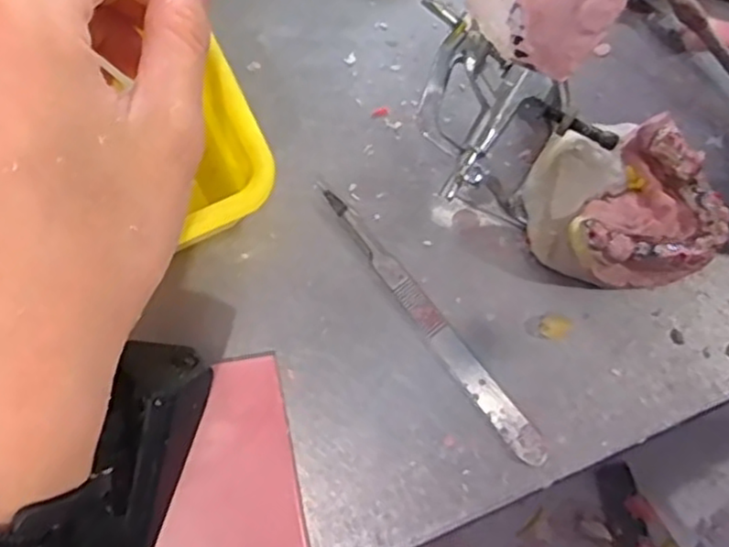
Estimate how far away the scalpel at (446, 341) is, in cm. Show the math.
Edge pixels: (318, 188), (542, 464)
Physical size ≈ 13.9 cm
Apparent size = sqrt((542 - 318)^2 + (464 - 188)^2) = 355 px
Focal length ≈ 700 px
Distance = focal length * physical size / apparent size = 700 * 13.9 / 355 = 27.4 cm
